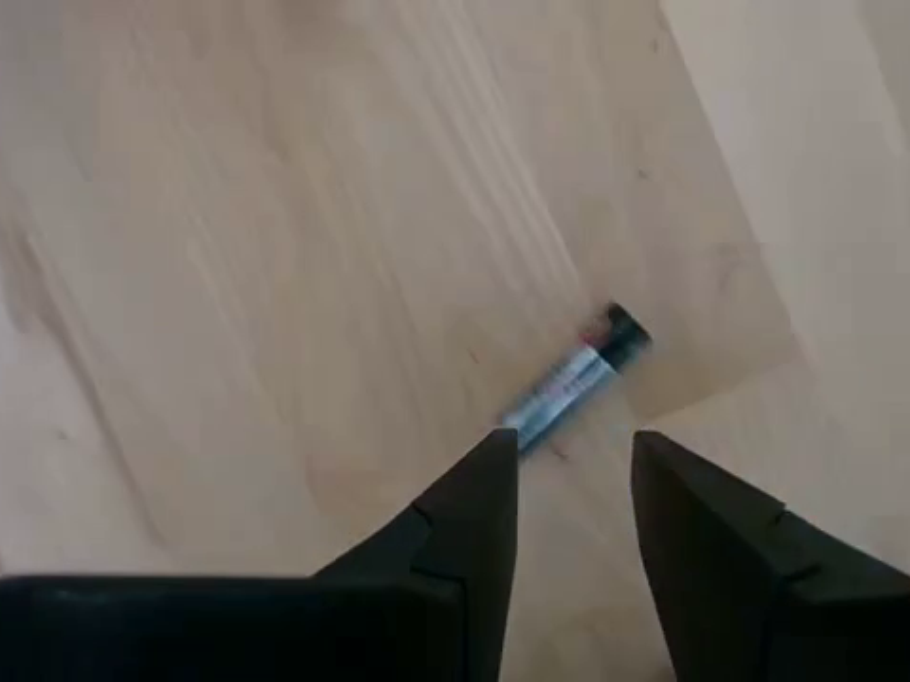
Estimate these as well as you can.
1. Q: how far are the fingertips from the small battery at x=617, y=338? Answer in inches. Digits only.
2.5
